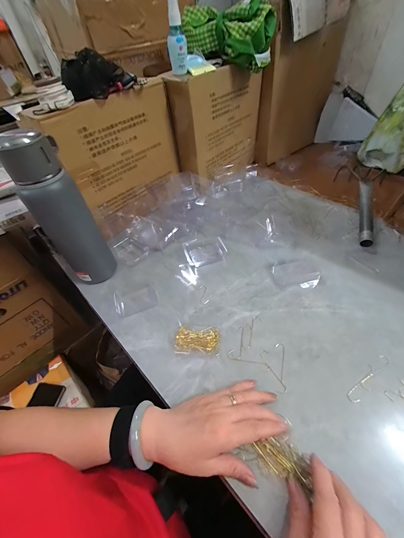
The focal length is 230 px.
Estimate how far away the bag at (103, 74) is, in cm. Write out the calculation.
Edge pixels: (61, 76), (136, 76)
Real size ≈ 14.0 cm
Size in pixels = 136 - 61 = 75 px
Depth = focal length * real size / size in pixels = 230 * 14.0 / 75 = 42.9 cm
